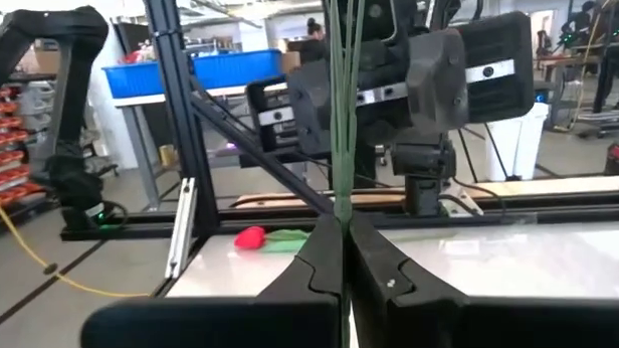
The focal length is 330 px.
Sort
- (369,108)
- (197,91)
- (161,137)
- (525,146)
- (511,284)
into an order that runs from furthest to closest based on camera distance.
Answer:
1. (161,137)
2. (525,146)
3. (197,91)
4. (511,284)
5. (369,108)

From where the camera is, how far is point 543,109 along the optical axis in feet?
7.96

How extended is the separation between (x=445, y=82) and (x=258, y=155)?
34.0 cm

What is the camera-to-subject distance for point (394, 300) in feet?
0.19

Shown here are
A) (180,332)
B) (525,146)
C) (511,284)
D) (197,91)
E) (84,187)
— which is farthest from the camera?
(525,146)

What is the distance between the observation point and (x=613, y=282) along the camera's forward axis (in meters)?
0.36

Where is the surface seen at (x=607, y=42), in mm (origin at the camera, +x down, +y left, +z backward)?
(-1306, -2966, -3174)

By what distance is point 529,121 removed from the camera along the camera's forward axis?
2.44m

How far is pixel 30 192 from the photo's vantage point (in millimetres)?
2841

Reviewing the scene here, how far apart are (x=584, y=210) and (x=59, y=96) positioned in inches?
34.40

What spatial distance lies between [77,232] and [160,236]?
0.15 metres

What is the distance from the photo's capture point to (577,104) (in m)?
3.44

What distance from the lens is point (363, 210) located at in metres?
0.55

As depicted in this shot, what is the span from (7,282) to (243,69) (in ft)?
6.31

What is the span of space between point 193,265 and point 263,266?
0.350ft

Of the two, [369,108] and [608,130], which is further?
[608,130]

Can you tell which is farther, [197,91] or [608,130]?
[608,130]

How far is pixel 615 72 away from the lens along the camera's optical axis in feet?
10.44

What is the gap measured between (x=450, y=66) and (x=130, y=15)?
419.2cm

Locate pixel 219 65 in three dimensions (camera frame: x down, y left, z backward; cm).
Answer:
(-66.7, 55.4, -200.4)

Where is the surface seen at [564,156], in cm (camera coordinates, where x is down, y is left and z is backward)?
(-16.1, -232.3, -290.3)

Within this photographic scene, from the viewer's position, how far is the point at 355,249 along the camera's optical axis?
0.08m

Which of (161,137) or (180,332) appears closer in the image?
(180,332)
